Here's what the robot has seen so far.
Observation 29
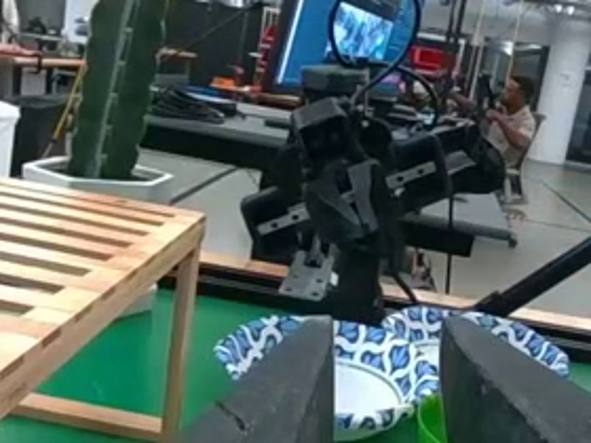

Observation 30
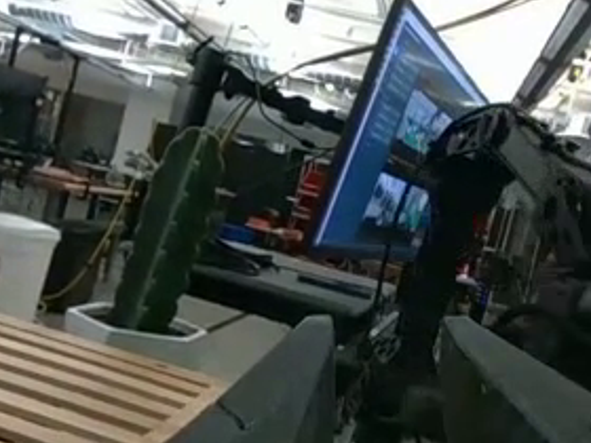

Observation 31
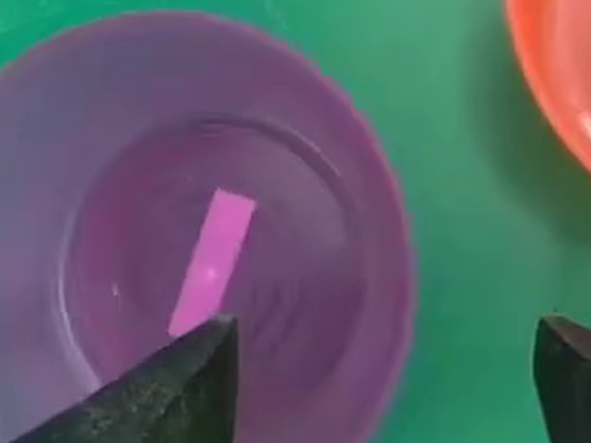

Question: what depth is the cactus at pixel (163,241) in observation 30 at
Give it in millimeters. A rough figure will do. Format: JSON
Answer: {"estimate_mm": 709}

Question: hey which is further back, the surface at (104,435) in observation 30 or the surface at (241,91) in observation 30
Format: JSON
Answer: {"estimate": "surface at (241,91) in observation 30"}

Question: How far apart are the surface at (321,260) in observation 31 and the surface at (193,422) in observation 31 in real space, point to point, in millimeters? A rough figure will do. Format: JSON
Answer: {"estimate_mm": 105}

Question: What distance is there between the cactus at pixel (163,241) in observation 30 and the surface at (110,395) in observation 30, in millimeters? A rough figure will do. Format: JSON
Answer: {"estimate_mm": 322}

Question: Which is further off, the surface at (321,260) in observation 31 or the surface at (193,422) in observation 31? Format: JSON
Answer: {"estimate": "surface at (321,260) in observation 31"}

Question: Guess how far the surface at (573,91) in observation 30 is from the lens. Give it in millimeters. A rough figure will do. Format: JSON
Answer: {"estimate_mm": 4964}

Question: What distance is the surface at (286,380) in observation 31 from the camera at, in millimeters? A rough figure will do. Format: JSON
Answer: {"estimate_mm": 185}

